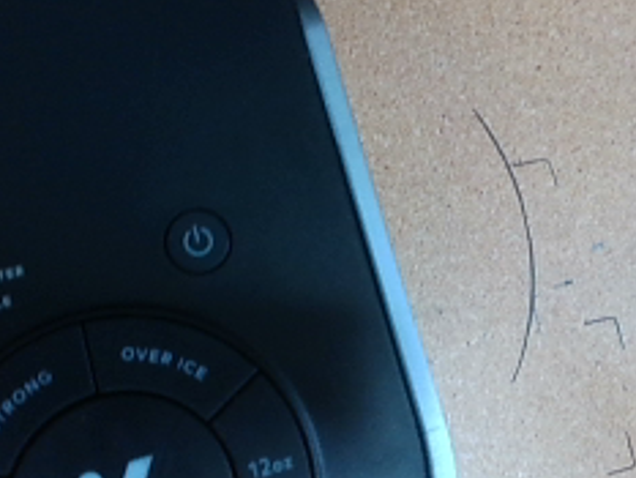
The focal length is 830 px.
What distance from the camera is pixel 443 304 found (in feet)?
1.56

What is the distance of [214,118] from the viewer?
0.524ft

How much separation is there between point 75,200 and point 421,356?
2.78 inches

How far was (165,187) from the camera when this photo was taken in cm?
15.5

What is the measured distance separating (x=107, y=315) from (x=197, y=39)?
0.184ft

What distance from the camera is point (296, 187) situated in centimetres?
16.0

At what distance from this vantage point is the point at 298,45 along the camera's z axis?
0.542 feet

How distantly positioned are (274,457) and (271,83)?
0.232 feet

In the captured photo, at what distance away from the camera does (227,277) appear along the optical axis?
0.505 feet

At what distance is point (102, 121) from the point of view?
156 millimetres

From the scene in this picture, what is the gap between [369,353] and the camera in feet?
0.51

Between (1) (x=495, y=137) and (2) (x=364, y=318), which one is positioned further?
(1) (x=495, y=137)

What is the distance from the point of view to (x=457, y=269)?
480mm

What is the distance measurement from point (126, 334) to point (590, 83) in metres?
0.43

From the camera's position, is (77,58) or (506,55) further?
(506,55)

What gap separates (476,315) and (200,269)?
0.34 m

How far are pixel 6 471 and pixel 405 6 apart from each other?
0.42 meters

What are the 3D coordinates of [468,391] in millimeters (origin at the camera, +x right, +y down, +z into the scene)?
(83, 85, 469)

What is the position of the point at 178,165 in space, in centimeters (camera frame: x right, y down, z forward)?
(-2.6, -1.4, 15.7)

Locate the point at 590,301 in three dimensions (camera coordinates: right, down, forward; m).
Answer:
(0.156, 0.036, 0.488)
